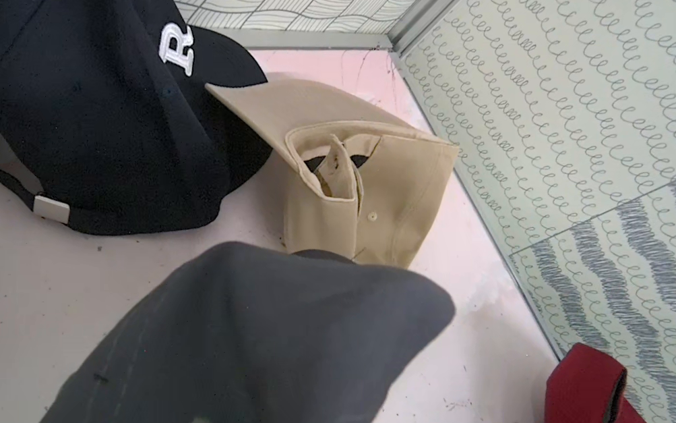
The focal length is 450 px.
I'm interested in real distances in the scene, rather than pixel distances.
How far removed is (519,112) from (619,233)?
18.7cm

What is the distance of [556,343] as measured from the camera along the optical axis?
66.8 centimetres

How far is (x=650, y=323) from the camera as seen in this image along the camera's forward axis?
0.591 m

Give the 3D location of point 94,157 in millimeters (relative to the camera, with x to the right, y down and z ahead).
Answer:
(-143, -30, 254)

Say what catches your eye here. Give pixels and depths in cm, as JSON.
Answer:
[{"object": "beige cap", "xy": [380, 190], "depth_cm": 41.6}, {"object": "white-lettered black cap", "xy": [72, 78], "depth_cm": 24.3}]

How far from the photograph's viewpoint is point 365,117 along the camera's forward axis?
41.2 centimetres

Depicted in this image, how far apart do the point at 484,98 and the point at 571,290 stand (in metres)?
0.272

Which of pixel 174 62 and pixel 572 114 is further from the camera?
pixel 572 114

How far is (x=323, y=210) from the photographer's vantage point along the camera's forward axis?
263mm

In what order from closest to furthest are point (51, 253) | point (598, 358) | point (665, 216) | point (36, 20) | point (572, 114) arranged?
point (36, 20), point (51, 253), point (598, 358), point (665, 216), point (572, 114)

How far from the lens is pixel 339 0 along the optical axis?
556 millimetres

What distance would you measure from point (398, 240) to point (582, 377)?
0.201 metres

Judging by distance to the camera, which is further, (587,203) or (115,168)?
(587,203)

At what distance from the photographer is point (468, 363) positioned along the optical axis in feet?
1.528

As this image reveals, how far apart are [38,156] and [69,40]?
6.1 cm

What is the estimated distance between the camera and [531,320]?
575 millimetres

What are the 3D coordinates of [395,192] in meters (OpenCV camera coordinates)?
(0.050, -0.015, 0.418)

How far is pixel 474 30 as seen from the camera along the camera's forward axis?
662mm
